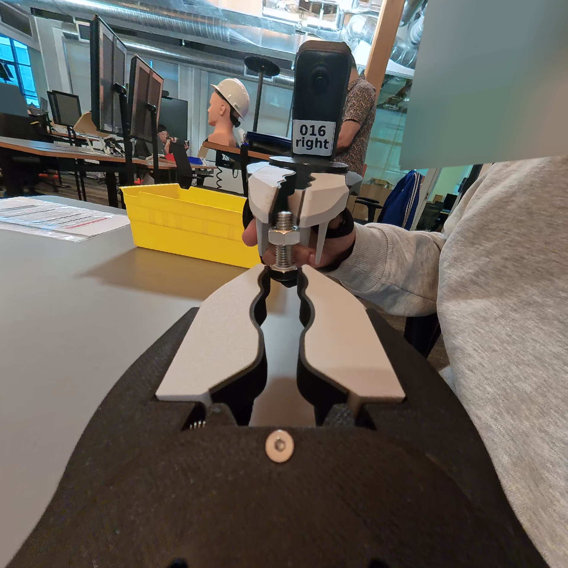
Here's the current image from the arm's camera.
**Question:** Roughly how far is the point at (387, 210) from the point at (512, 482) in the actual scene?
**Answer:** 2.32 m

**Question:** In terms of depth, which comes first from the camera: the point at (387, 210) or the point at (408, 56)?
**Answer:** The point at (387, 210)

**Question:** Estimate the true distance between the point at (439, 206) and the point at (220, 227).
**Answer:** 5.54 m

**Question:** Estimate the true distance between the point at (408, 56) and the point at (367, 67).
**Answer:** 1.40 m

